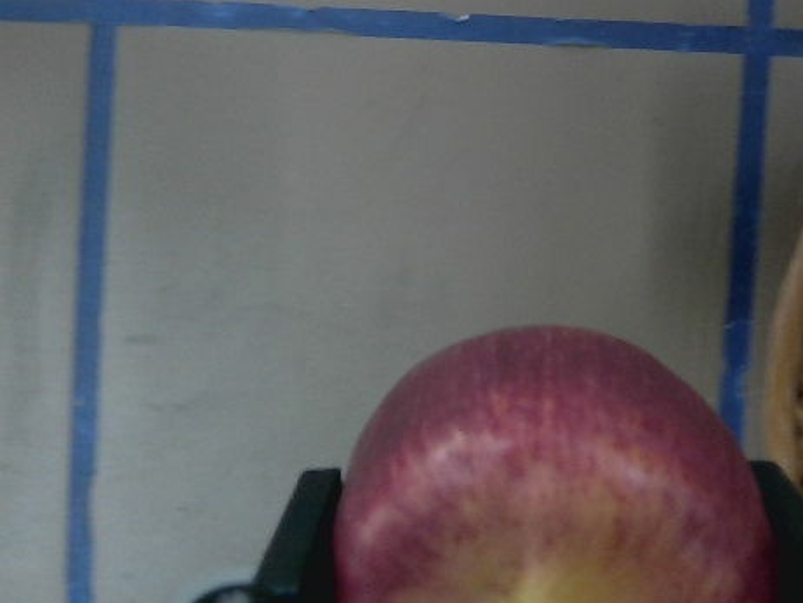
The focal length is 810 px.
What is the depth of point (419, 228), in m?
0.30
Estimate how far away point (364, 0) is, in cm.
29.2
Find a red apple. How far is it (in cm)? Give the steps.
Pixel: (539, 477)
Edges: (346, 475), (751, 475)
Span in the image = 751 − 346 = 405 px
True span ≈ 6.8 cm
Distance from the camera = focal length × true span ÷ span in the image = 810 × 6.8 ÷ 405 = 13.6 cm
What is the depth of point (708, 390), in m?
0.30
